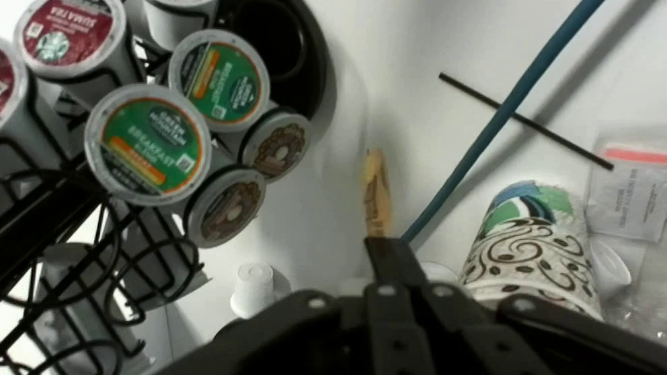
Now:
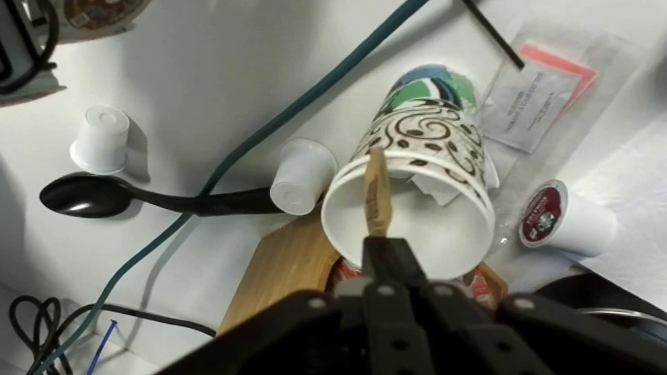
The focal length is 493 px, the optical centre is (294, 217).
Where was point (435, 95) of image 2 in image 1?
[524, 214]
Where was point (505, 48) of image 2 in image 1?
[588, 156]
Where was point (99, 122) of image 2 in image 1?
[249, 276]
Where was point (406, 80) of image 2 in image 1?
[498, 201]
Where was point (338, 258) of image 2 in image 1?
hidden
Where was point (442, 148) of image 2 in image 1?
[533, 268]
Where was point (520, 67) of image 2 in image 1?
[610, 168]
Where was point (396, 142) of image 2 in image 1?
[488, 270]
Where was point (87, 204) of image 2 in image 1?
hidden
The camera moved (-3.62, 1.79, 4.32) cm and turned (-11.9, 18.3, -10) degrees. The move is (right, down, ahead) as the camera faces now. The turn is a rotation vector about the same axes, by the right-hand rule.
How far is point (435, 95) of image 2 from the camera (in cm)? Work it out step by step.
In image 1: (524, 214)
Lens distortion: small
Without the rotation = (524, 214) rotated by (11.9, -18.3, 10) degrees = (360, 139)
Shift in x = 360 - 435 = -75 px
Pixels from centre = 360 - 294 = 66 px
Depth = (focal length * move right - pixels from centre * move ahead) / shift = (493 * (-3.62) - 66 * 4.32) / (-75) = (-1784.66 - 285.12) / (-75) = -2069.78 / (-75) = 27.6 cm
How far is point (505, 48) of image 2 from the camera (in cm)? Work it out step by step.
In image 1: (588, 156)
Lens distortion: small
Without the rotation = (588, 156) rotated by (11.9, -18.3, 10) degrees = (424, 98)
Shift in x = 424 - 505 = -81 px
Pixels from centre = 424 - 294 = 130 px
Depth = (focal length * move right - pixels from centre * move ahead) / shift = (493 * (-3.62) - 130 * 4.32) / (-81) = (-1784.66 - 561.6) / (-81) = -2346.26 / (-81) = 29.0 cm
